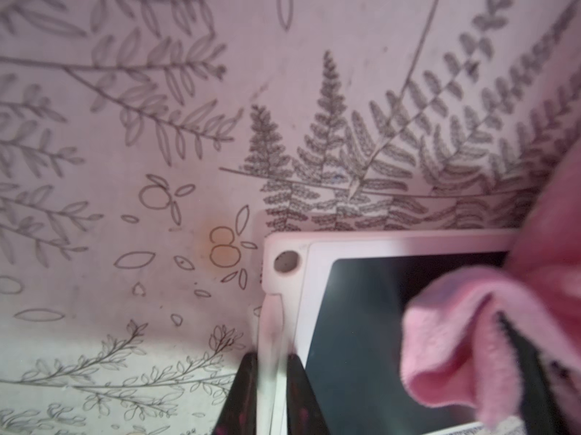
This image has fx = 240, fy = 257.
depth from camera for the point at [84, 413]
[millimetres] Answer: 84 millimetres.
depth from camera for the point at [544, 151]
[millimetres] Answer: 78 millimetres.
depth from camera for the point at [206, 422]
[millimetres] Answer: 104 millimetres.
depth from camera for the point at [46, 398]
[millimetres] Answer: 77 millimetres.
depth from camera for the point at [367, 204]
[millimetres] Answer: 70 millimetres.
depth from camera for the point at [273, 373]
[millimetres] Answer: 87 millimetres.
